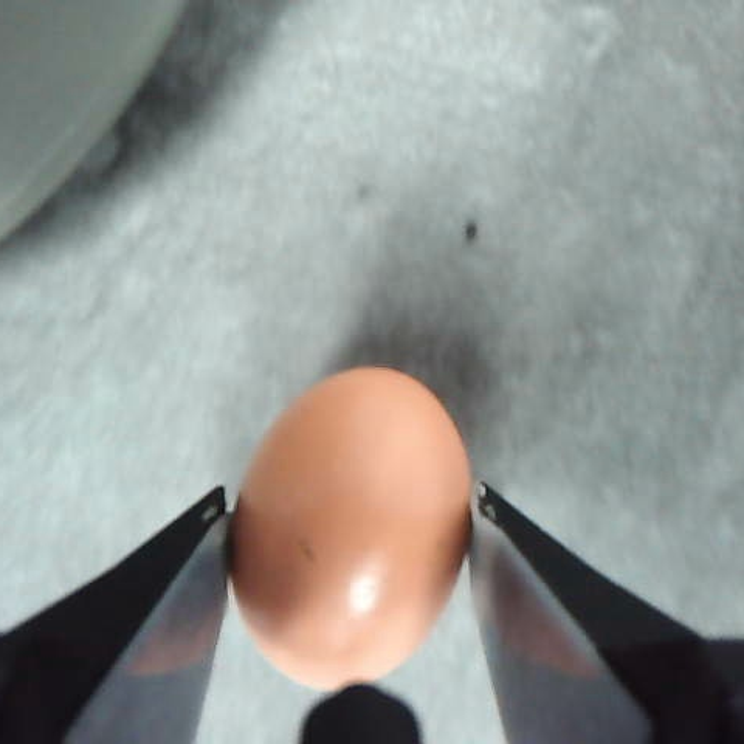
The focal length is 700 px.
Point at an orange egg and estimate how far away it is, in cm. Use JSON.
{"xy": [349, 523], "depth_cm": 10.8}
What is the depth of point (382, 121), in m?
0.149
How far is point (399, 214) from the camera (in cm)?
14.9
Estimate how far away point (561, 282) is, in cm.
14.5
